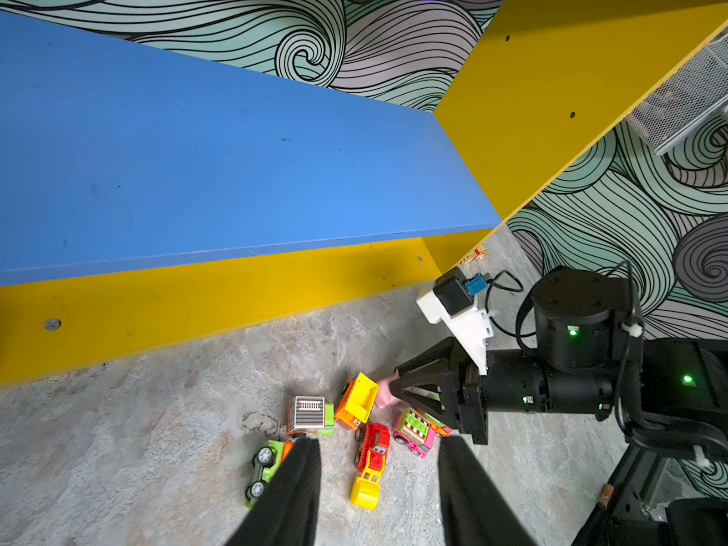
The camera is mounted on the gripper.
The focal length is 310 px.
Q1. From the camera, how far is point (600, 332) (centimetres)?
A1. I'd estimate 22.1 cm.

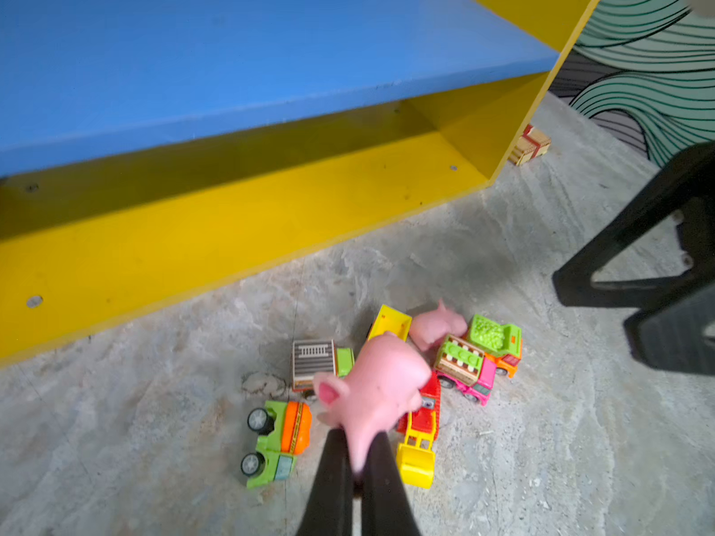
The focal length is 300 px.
Q2. From the camera, how far is point (502, 297) (centimetres)?
A2. I'd estimate 29.7 cm.

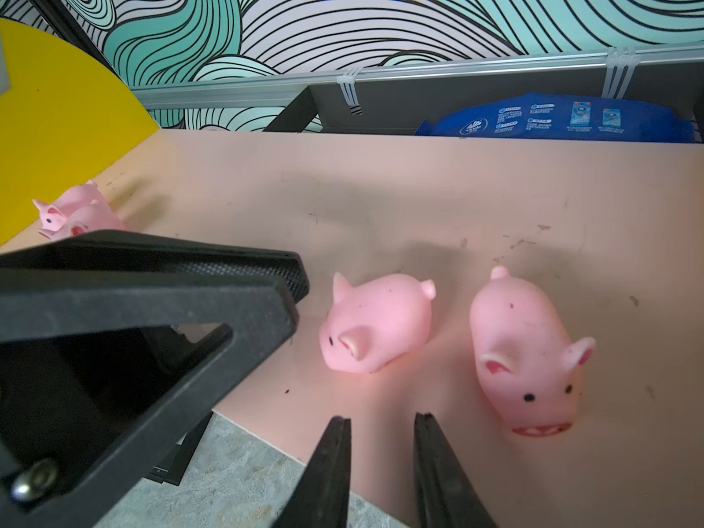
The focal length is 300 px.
Q3. From the camera, how far is point (419, 100) (centimetres)?
A3. I'd estimate 33.1 cm.

